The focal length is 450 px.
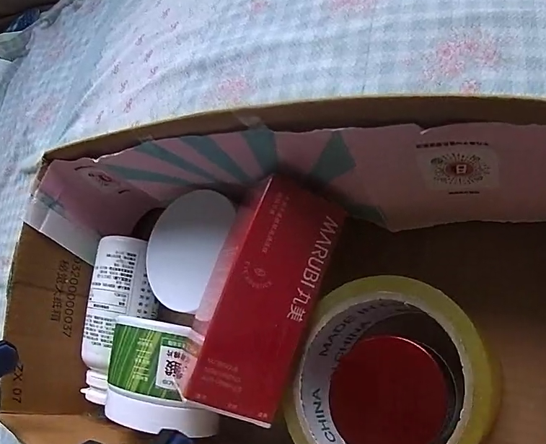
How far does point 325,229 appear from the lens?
7.73 inches

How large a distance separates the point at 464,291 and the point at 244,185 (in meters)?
0.125

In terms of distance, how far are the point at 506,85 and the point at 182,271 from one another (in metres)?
0.206

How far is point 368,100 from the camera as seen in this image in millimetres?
143

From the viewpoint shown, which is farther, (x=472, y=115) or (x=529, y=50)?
(x=529, y=50)

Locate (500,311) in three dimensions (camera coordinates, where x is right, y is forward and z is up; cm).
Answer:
(10.3, 17.9, -3.9)

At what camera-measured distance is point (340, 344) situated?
191 mm

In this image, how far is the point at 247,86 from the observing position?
322 mm

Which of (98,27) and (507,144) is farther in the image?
(98,27)

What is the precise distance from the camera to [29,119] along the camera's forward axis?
0.563m

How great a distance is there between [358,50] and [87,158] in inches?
7.13

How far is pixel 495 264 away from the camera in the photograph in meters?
0.187

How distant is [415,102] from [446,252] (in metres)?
0.093

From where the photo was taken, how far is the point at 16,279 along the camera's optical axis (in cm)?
25.0

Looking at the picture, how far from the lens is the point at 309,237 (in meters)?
0.193

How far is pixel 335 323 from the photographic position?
189 millimetres

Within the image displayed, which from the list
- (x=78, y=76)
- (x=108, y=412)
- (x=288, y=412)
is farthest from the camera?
(x=78, y=76)

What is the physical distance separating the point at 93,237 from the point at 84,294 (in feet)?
0.126

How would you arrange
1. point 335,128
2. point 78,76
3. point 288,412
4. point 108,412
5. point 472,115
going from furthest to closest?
point 78,76
point 108,412
point 288,412
point 335,128
point 472,115

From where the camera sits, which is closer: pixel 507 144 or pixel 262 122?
pixel 507 144

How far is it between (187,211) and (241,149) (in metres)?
0.068

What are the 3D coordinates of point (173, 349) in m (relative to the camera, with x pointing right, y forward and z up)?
(-0.051, 0.208, -0.060)

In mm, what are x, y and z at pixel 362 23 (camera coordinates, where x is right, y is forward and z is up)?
(54, 286, 142)
